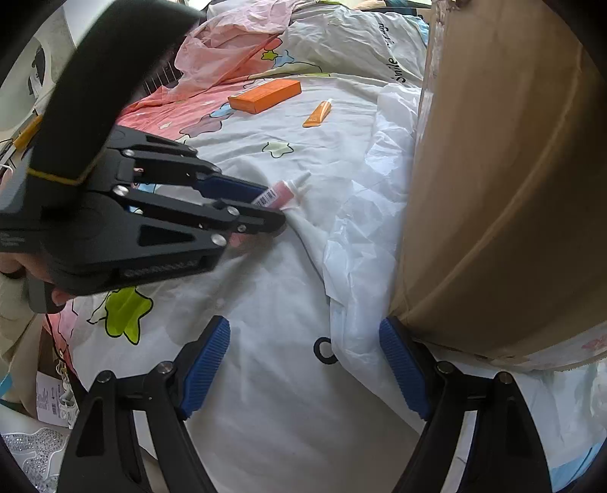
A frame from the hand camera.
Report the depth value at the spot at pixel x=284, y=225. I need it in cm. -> 16.6 cm.
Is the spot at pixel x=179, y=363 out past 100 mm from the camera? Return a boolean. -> False
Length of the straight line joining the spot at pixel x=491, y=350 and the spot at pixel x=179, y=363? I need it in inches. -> 5.7 in.
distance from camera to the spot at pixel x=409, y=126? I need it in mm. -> 203 mm.
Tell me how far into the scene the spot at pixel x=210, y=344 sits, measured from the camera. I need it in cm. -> 9.2 cm.
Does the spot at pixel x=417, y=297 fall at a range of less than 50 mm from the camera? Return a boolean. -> False
